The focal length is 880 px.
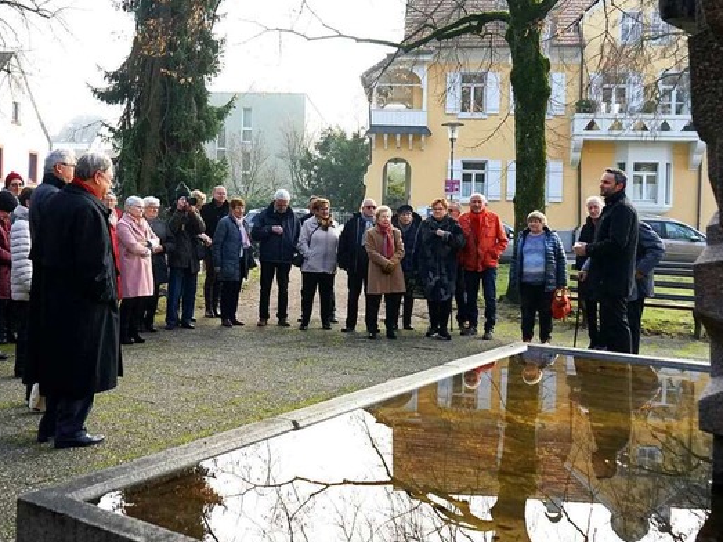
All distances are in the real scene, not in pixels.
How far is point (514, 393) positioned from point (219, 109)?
14.6m

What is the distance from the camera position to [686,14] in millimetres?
4318

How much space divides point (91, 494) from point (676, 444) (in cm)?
297

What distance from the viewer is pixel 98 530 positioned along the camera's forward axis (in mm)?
3021

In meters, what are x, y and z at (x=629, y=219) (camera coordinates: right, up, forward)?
(2.70, 0.52, 8.84)

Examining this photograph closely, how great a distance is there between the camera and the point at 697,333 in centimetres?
1345

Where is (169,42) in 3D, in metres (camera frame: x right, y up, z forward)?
(-3.75, 4.46, 17.01)

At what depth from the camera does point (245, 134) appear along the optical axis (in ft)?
225

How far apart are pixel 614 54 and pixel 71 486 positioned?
16.8 m

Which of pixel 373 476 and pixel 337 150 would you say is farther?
pixel 337 150

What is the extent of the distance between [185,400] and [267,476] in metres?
3.57

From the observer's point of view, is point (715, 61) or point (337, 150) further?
point (337, 150)

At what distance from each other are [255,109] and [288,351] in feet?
202

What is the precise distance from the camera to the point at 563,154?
125ft

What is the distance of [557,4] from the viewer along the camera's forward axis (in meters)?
17.4

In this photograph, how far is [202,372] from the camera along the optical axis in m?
8.65

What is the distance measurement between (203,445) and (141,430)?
2200 mm

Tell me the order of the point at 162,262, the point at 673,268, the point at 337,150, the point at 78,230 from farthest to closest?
the point at 337,150
the point at 673,268
the point at 162,262
the point at 78,230

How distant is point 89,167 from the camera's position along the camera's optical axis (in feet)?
18.3

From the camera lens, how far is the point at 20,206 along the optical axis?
9036 mm

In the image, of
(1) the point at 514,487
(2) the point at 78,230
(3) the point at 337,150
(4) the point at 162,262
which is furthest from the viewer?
(3) the point at 337,150

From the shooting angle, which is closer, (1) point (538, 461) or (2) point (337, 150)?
(1) point (538, 461)

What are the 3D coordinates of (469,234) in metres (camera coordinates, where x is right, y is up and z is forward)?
(1.45, 0.49, 11.82)
